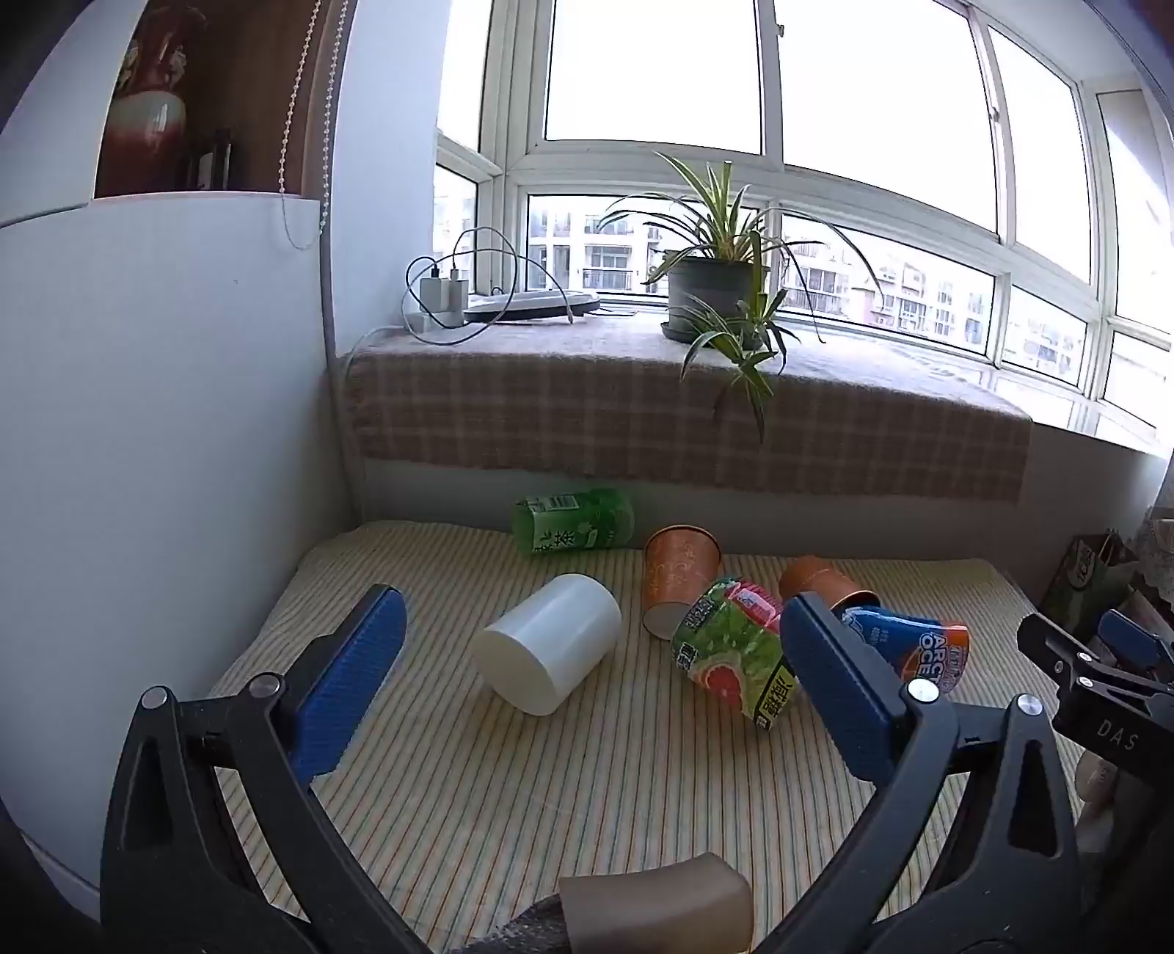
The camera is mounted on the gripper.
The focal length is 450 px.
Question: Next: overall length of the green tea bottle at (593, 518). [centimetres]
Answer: I'd put the green tea bottle at (593, 518) at 12.3 centimetres.

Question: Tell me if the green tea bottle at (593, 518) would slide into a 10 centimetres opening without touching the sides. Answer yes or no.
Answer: yes

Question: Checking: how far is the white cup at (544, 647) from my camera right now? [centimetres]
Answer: Somewhere near 26.2 centimetres.

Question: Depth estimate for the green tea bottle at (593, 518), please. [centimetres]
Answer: The green tea bottle at (593, 518) sits about 44.9 centimetres away.

